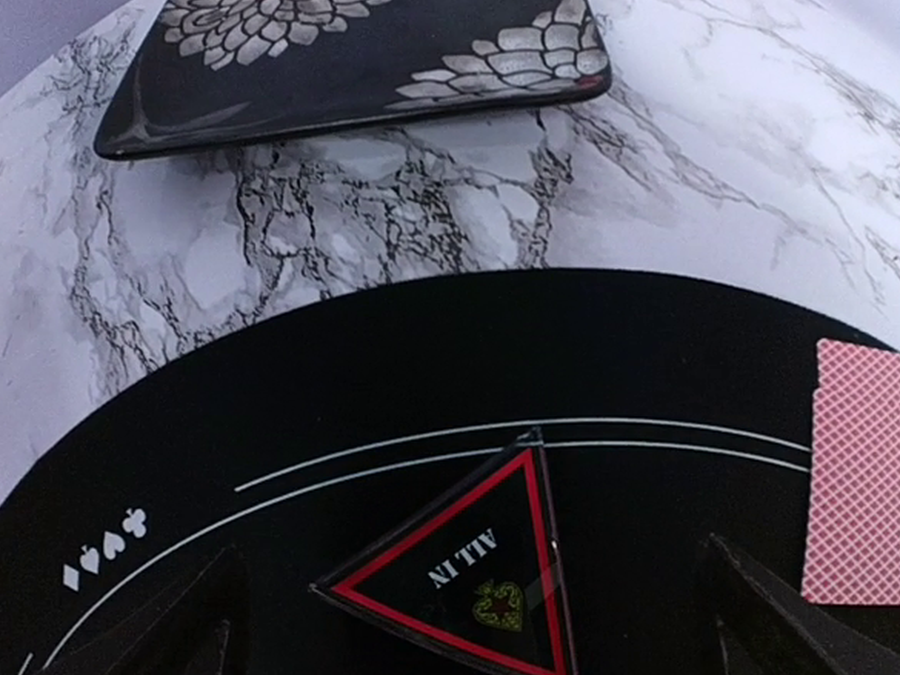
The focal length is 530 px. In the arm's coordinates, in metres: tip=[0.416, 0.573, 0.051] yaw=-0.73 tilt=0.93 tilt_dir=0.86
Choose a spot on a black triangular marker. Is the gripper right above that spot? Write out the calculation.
Black triangular marker: at (465, 581)
Going straight down, the gripper lands at: (475, 579)
Error right in the picture ≈ -0.002 m
Error up in the picture ≈ -0.001 m
Picture right, in the arm's axes = (cos(yaw), sin(yaw)) = (cos(-0.73), sin(-0.73)) = (0.745, -0.667)
Picture up, in the arm's axes = (-sin(yaw), cos(yaw)) = (0.667, 0.745)
Move = error right × picture right + error up × picture up = -0.002 × (0.745, -0.667) + (-0.001) × (0.667, 0.745) = (-0.002, 0.001) m
Goal = tip + move = (0.416, 0.573) + (-0.002, 0.001) = (0.414, 0.574) m
Length of the move = √((-0.002)² + 0.001²) = 0.002 m
Lined up (within 0.02 m)? 0.002 < 0.02, so yes
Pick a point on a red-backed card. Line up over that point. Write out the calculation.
Red-backed card: at (891, 448)
Going straight down, the gripper lands at: (475, 579)
Error right in the picture ≈ 0.130 m
Error up in the picture ≈ 0.021 m
Picture right, in the arm's axes = (cos(yaw), sin(yaw)) = (cos(-0.73), sin(-0.73)) = (0.745, -0.667)
Picture up, in the arm's axes = (-sin(yaw), cos(yaw)) = (0.667, 0.745)
Move = error right × picture right + error up × picture up = 0.130 × (0.745, -0.667) + 0.021 × (0.667, 0.745) = (0.111, -0.071) m
Goal = tip + move = (0.416, 0.573) + (0.111, -0.071) = (0.527, 0.502) m
Length of the move = √(0.111² + (-0.071)²) = 0.132 m
Already lined up (within 0.02 m)? 0.132 ≥ 0.02, so no
